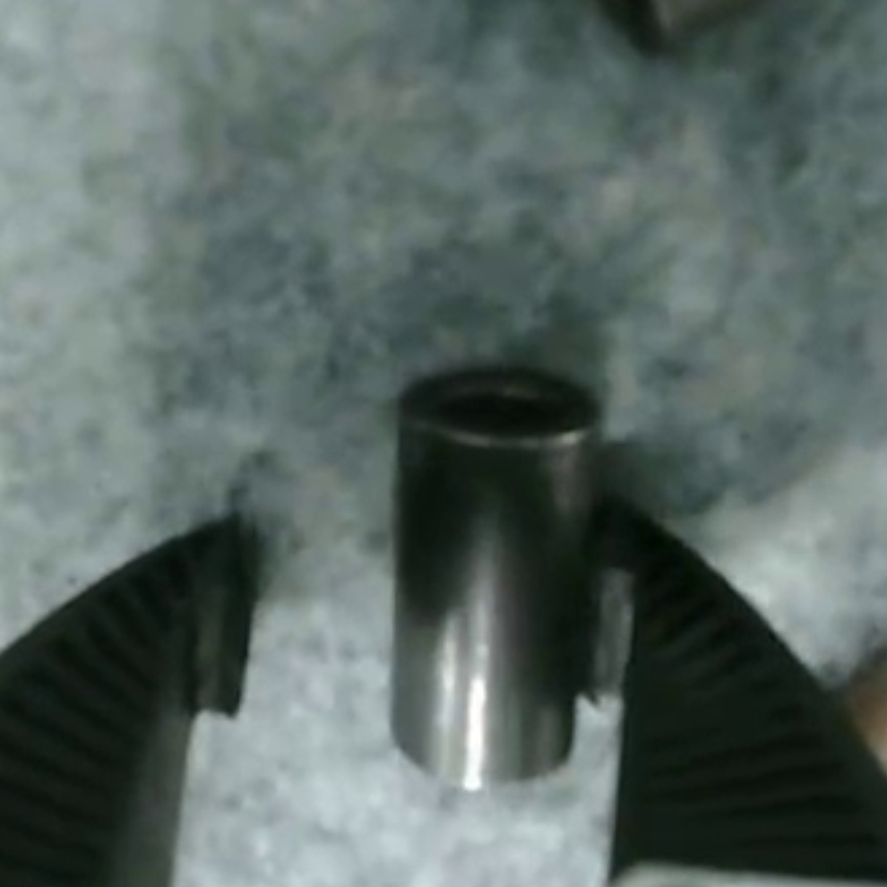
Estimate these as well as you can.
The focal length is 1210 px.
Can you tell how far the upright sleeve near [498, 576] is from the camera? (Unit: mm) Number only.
107
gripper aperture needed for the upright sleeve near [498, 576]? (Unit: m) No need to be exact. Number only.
0.02
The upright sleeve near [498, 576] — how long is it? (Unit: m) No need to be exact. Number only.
0.04
